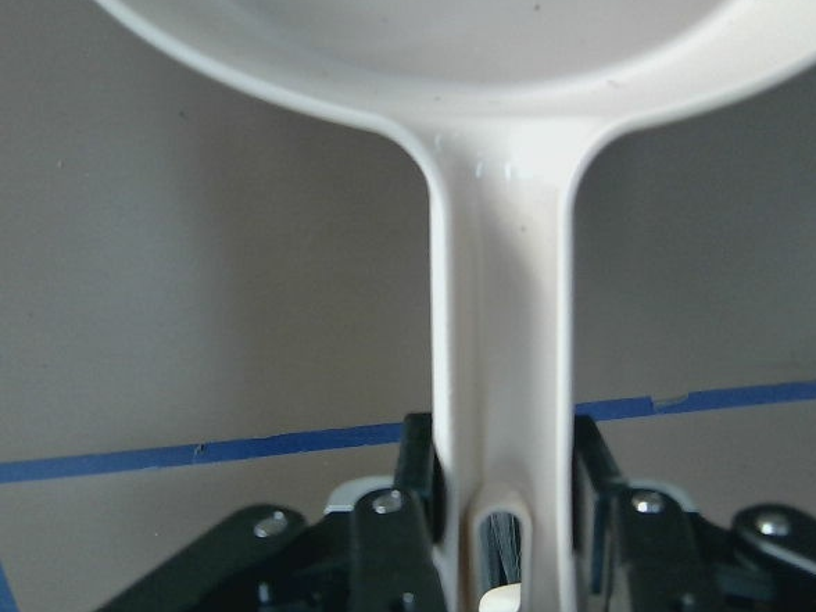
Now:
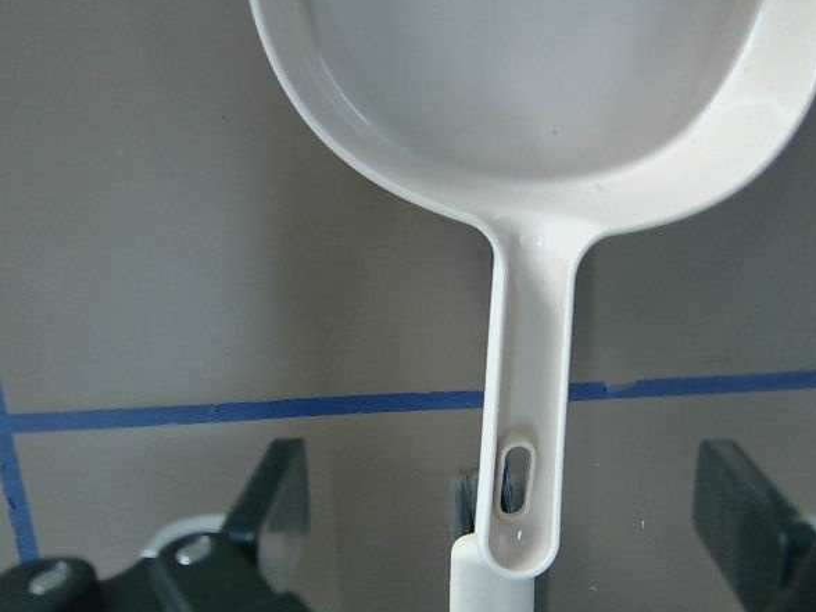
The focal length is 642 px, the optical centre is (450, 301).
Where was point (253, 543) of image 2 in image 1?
on the gripper
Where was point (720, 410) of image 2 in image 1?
[786, 421]
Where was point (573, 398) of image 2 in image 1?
[613, 416]
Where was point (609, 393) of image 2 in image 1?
[656, 408]
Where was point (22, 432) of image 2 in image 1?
out of view
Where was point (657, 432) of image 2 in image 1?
[712, 449]
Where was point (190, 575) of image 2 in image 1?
on the gripper
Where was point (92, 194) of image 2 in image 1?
[31, 211]
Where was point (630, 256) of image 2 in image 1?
[679, 249]
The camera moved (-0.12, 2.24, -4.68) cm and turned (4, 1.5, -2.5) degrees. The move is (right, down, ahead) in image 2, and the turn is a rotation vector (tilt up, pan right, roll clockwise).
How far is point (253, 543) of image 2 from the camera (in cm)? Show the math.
Same point in image 1: it moves with the camera, so can't triangulate
Estimated depth ≈ 9.8 cm
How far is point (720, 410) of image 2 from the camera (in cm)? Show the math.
Same point in image 1: (786, 421)
Lens distortion: small
Corrected for the turn = (786, 421) rotated by (-4, -1.5, 2.5) degrees = (764, 480)
Disparity in y = 480 − 410 = 70 px
Pixels from centre = 480 − 301 = 179 px
Depth = (focal length × move down − pixels from centre × move ahead) / disparity = (642 × 2.24 − 179 × (-4.68)) / 70 = (1438.08 − (-837.72)) / 70 = 2275.8 / 70 = 32.5 cm
